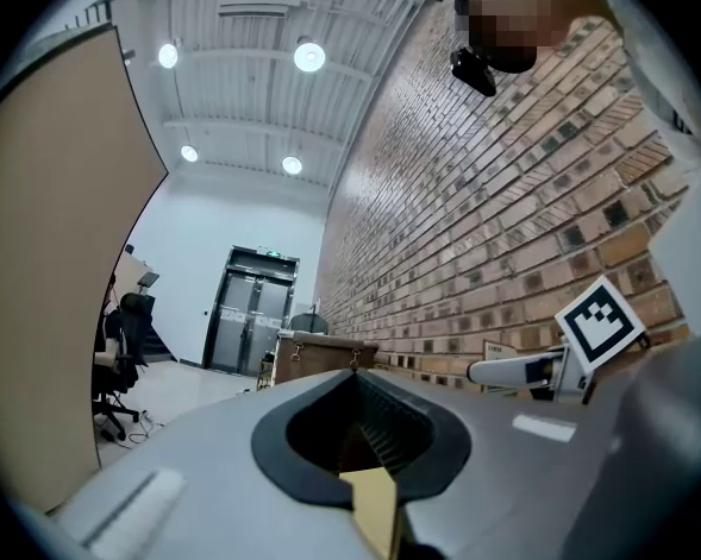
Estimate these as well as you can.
Q1. Of the point at (501, 237) and the point at (301, 143), which sits deeper in the scene?
[1] the point at (501, 237)
[2] the point at (301, 143)
A1. [2]

Q2. What distance is the point at (242, 264) from the camera at?
[1] 2.98 m
[2] 4.25 m
[3] 1.46 m
[4] 2.09 m
A2. [2]

Q3. Find the distance between the point at (214, 222) and the camera.
[1] 2.12 m
[2] 1.09 m
[3] 8.00 m
[4] 4.12 m
A3. [4]

Q4. is the point at (381, 243) more distant from the lens than the point at (270, 152)
[1] Yes
[2] No
A4. [2]

